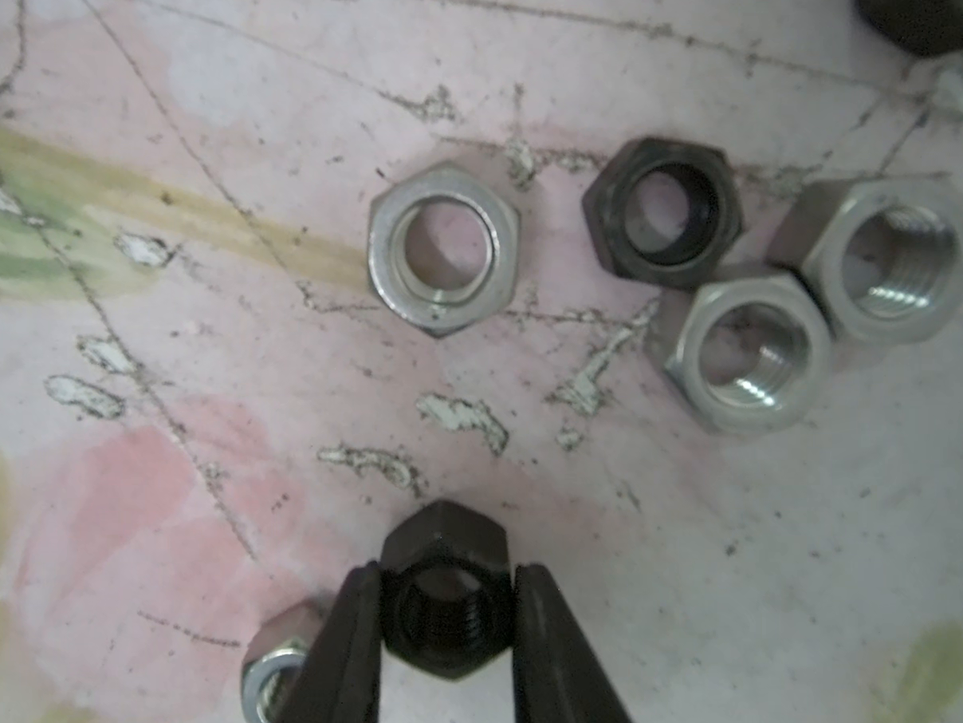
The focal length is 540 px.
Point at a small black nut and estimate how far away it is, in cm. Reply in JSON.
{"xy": [436, 607], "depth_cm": 9.7}
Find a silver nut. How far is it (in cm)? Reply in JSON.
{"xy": [893, 302], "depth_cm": 8.6}
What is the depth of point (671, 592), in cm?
10.2
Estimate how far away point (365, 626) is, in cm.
7.9
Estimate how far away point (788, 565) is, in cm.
10.1
